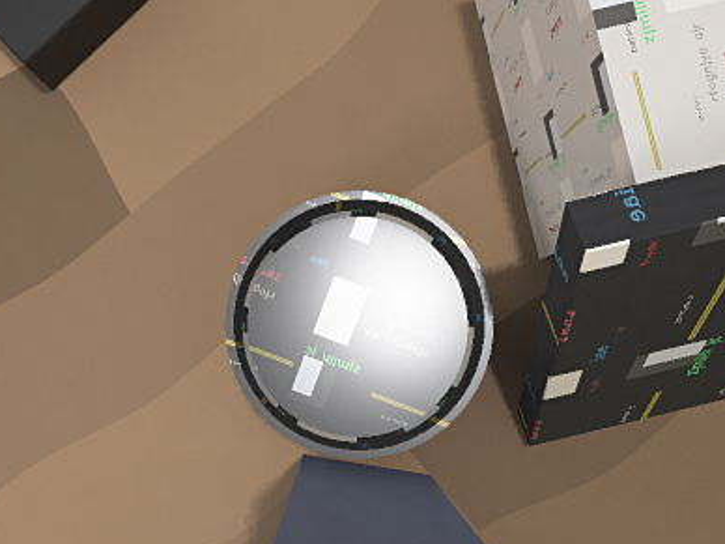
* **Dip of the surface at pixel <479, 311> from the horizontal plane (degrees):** 83°
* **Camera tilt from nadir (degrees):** 6°
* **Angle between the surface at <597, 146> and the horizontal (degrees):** 90°
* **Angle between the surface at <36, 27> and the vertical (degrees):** 90°
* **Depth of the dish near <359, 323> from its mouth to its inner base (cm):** 2.3 centimetres
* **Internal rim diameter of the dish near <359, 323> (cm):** 8.3 centimetres
